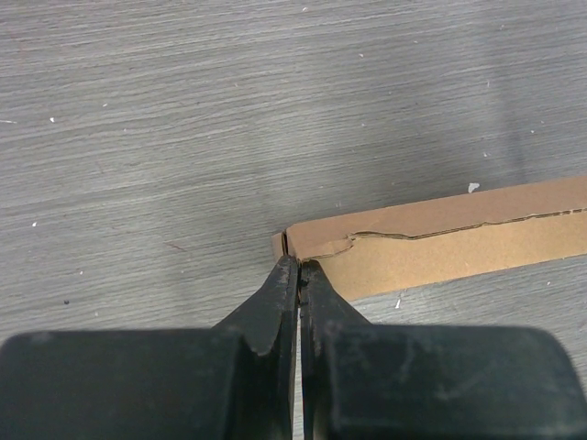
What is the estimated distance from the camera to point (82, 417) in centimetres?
3.0

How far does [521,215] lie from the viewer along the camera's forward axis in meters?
0.151

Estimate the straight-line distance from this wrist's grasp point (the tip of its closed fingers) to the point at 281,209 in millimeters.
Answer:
140

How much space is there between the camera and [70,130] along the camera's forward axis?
0.909ft

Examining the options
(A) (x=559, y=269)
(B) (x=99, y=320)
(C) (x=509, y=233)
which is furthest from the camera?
(A) (x=559, y=269)

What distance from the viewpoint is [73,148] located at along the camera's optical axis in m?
0.277

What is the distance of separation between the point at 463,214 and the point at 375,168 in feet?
0.475

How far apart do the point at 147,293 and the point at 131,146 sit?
0.340 ft

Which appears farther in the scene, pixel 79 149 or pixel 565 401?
pixel 79 149

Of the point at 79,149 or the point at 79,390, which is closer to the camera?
the point at 79,390

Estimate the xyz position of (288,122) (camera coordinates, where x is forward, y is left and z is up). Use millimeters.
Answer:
(290, 3, 71)

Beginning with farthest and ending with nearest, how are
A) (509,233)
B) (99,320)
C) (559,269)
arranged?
(559,269) > (99,320) > (509,233)

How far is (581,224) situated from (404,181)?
14.6 centimetres

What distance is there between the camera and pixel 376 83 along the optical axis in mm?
296

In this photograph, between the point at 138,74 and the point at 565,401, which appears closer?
the point at 565,401

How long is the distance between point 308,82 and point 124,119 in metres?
0.134

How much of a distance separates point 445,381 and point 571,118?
36.1 centimetres

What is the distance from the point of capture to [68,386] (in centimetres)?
3.1

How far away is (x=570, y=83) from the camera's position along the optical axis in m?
0.310

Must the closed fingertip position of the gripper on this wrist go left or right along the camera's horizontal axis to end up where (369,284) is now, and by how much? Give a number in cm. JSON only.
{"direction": "right", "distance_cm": 2.8}

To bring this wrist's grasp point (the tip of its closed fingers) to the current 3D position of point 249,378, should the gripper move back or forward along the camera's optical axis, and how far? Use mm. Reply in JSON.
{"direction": "back", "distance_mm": 105}

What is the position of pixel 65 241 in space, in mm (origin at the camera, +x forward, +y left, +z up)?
(274, 156, -15)

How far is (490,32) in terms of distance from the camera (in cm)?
30.6

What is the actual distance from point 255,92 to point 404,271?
190 millimetres

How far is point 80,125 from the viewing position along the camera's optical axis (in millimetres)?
278

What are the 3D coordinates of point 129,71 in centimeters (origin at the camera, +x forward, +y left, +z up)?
(28.2, 11.5, 10.5)

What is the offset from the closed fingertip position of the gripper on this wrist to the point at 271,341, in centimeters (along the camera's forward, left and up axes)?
(-7.5, 0.6, -0.4)
